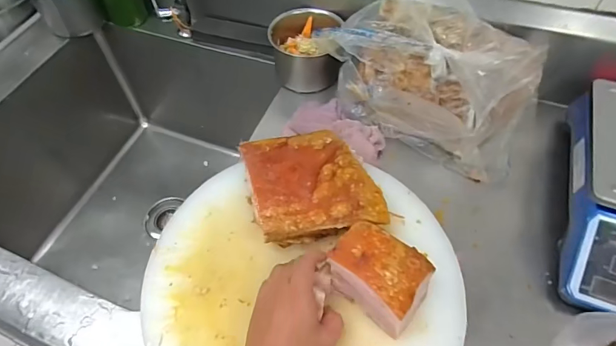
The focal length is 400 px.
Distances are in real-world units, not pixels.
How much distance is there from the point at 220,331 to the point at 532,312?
1.248ft

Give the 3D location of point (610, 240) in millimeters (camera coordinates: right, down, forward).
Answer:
(364, 80, 504)

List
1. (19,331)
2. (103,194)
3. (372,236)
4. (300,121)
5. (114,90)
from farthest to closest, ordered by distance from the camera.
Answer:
(114,90) > (103,194) > (300,121) > (19,331) > (372,236)

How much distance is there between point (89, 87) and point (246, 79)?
45.4 cm

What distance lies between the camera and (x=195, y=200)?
0.512 meters

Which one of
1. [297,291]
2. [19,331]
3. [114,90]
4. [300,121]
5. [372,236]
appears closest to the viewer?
[297,291]

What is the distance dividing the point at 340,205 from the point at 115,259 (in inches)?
29.85

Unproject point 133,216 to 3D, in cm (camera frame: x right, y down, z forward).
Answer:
(-46.3, 11.6, 103.8)

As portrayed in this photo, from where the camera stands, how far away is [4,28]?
0.886 m

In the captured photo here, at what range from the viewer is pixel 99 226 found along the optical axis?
1.003 m

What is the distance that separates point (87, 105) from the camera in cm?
111.5

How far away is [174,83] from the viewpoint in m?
1.188

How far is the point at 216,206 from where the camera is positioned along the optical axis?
0.507m

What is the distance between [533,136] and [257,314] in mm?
591

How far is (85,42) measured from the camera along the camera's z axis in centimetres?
103.9

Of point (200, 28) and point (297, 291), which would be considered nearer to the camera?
point (297, 291)

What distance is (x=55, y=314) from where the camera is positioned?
528 millimetres

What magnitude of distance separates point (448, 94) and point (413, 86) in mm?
53

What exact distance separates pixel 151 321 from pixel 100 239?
66.6 centimetres

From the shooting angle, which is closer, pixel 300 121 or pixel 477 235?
pixel 477 235

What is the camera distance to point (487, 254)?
21.81 inches

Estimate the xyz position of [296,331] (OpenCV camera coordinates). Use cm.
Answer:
(-1.1, 14.3, 36.5)

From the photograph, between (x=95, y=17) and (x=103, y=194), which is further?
(x=103, y=194)
